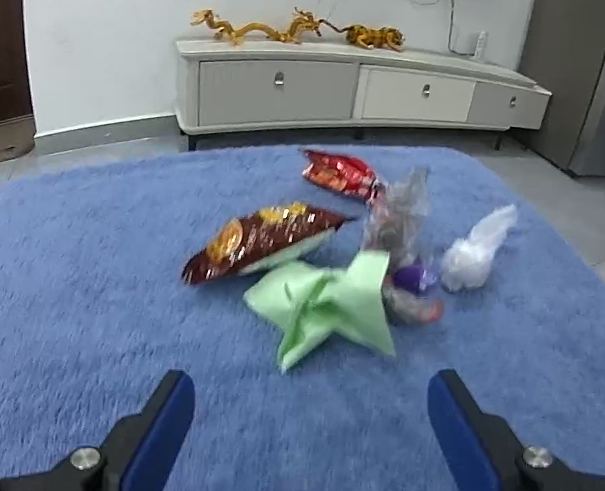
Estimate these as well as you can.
Between the point at (79,9) and the point at (394,174), the lens is nearest to the point at (394,174).
In terms of distance to the camera, between the point at (177,106) and the point at (154,461) the larger belongs to the point at (177,106).
Of the point at (508,98) and the point at (598,483), the lower depth value goes to the point at (598,483).
The camera is separated from the point at (464,16) by 1.684 m.
Straight-line distance, the point at (154,461) to the point at (508,98): 2.085 m.
The segment joining the point at (464,16) and the point at (177,106) has a length of 1.419 m.
